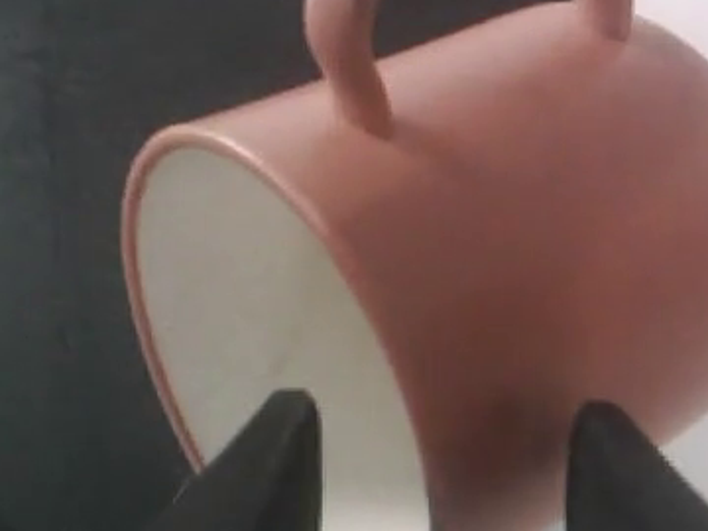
**How far does the mug near [577, 223] lie from the point of view of this shot in inches?**
5.1 inches

**How much distance separates the camera from pixel [380, 146] in inches?**
5.1 inches

**Let me know the depth of pixel [303, 441]. Report lengths in inches.**
4.2 inches

**Give me the direct distance from the mug near [577, 223] to pixel [303, 441]. Report lengths in inches.**
2.0 inches

**Could you estimate how far pixel [531, 193] is from the camera in inches?**
5.1 inches

